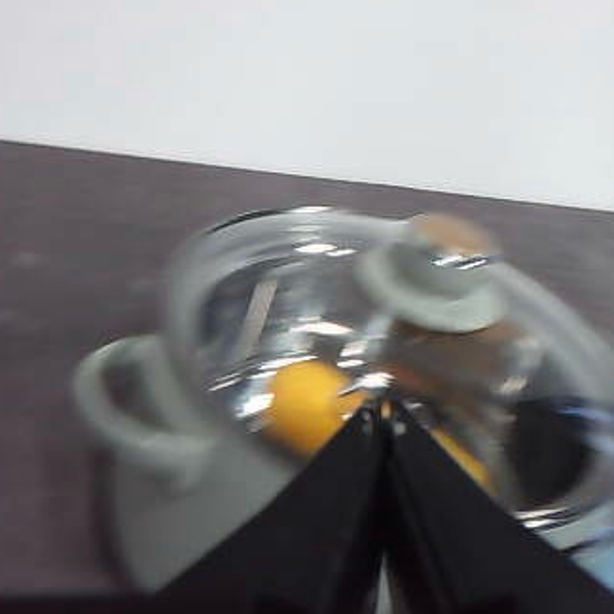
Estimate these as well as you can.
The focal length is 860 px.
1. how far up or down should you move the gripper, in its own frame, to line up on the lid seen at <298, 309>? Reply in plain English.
The up/down offset of the lid seen at <298, 309> from the tool axis, in the end effector's frame, is 0.121 meters down.
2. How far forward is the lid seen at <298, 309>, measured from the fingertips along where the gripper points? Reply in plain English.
Counting only the direction the gripper points, the lid seen at <298, 309> is ahead of the jaw tips by 0.314 meters.
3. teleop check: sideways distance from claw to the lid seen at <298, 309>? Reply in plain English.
The left/right displacement of the lid seen at <298, 309> relative to the tool tip is 0.045 meters to the left.
